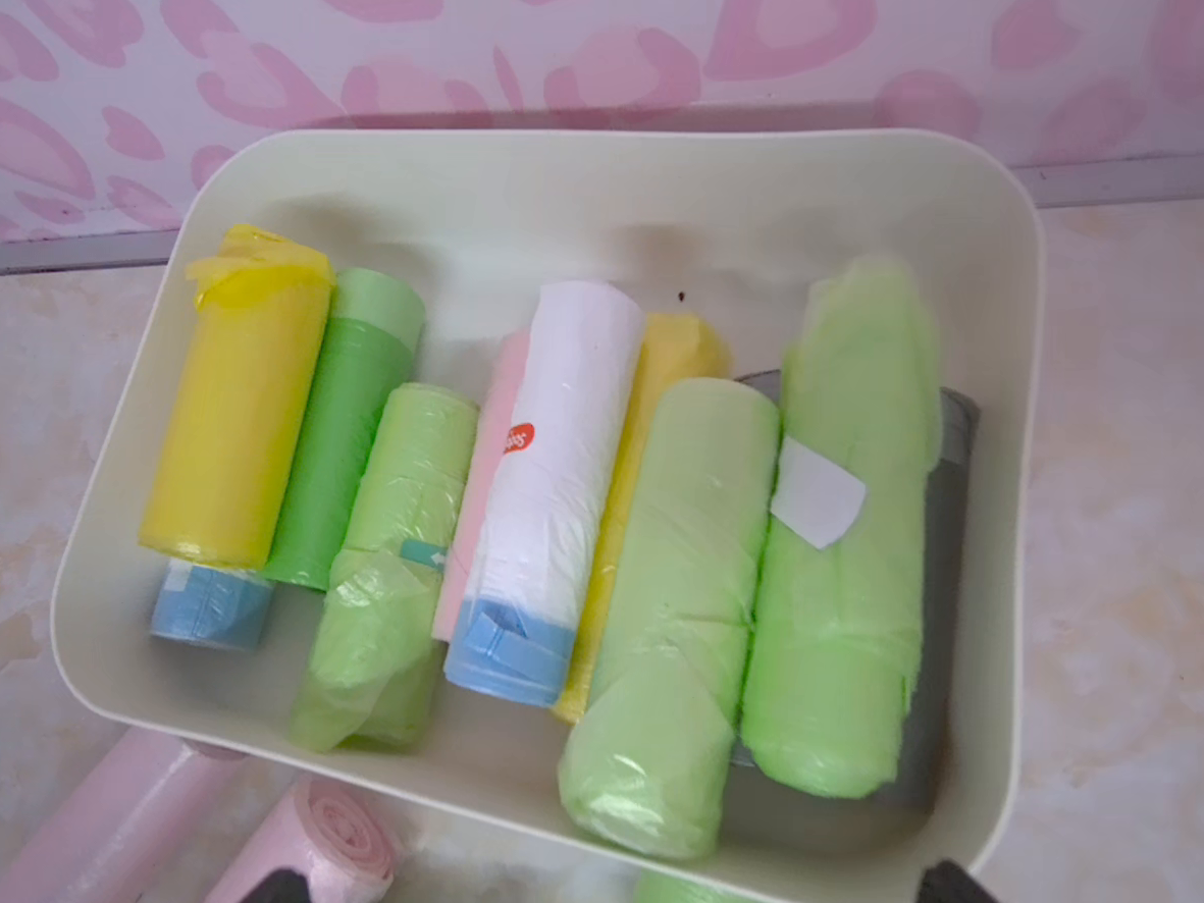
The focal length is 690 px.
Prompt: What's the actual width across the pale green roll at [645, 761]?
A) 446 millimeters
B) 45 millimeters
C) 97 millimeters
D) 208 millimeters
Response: B

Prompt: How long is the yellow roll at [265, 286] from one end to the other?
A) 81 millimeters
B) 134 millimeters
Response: B

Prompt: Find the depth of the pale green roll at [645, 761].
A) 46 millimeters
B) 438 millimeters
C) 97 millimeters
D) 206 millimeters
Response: D

